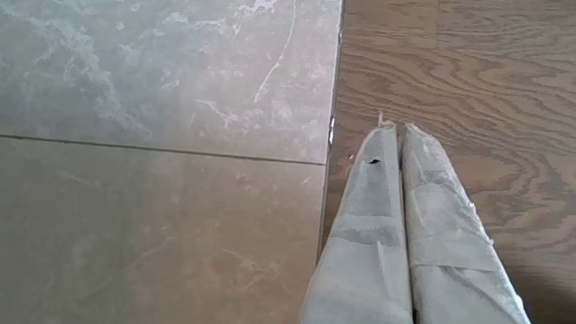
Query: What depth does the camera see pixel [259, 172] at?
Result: 61.6 cm.
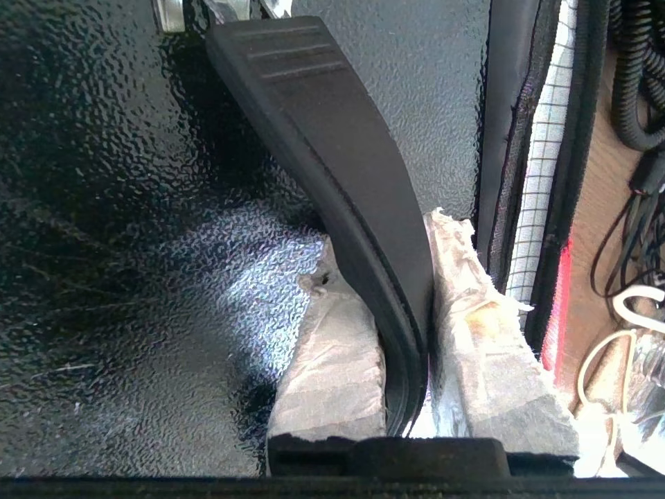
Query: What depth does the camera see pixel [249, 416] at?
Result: 30.8 cm.
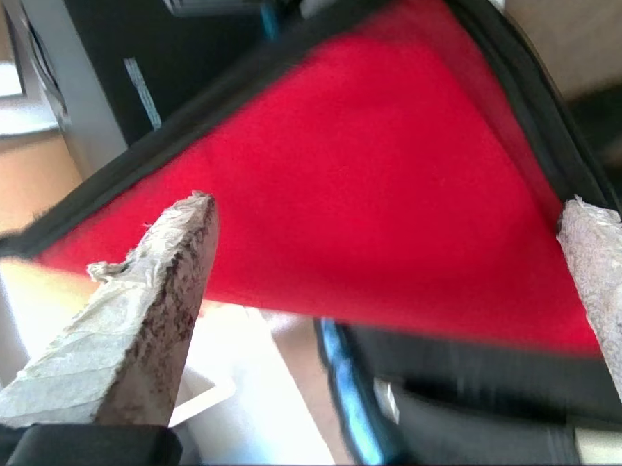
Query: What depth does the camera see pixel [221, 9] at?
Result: 38.8 cm.
